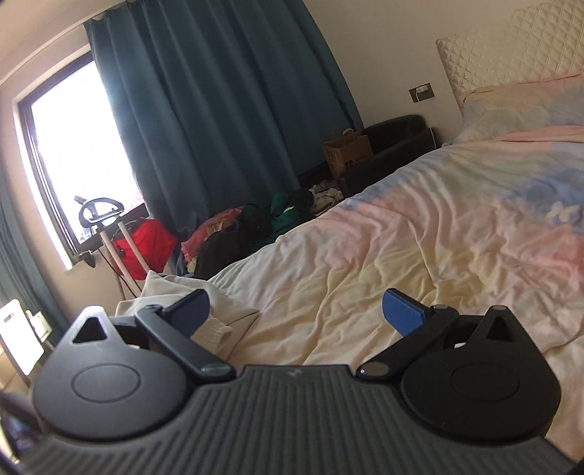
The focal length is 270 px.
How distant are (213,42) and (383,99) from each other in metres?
1.18

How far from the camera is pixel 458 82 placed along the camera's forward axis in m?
0.94

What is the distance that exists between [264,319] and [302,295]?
0.08 meters

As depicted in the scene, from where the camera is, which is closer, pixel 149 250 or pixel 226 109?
pixel 149 250

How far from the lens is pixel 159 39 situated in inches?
50.88

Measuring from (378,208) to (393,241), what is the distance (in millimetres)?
146

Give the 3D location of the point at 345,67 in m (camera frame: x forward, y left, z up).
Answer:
(1.678, -0.338, 1.133)

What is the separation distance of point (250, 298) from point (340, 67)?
71.38 inches

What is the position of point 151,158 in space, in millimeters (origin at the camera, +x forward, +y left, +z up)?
(1407, 864, 400)

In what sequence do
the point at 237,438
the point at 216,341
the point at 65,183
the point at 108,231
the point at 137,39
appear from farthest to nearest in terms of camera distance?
the point at 65,183
the point at 137,39
the point at 108,231
the point at 216,341
the point at 237,438

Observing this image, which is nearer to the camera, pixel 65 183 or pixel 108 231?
pixel 108 231

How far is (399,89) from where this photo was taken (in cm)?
139.1

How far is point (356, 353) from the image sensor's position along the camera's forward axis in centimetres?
29.6

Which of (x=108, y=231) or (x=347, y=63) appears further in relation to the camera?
(x=347, y=63)

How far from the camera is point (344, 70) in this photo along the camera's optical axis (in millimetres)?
1709

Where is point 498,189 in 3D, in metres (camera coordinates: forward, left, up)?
(0.466, -0.432, 0.081)

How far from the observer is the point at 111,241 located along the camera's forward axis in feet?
3.32

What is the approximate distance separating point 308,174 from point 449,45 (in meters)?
1.17

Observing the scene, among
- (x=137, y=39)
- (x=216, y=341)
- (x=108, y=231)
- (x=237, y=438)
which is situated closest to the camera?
(x=237, y=438)

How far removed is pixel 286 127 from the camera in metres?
1.69

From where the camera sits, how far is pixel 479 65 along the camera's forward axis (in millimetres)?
798

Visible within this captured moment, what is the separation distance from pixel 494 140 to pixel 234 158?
1.39 meters

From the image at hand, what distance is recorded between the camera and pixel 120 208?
1195 mm
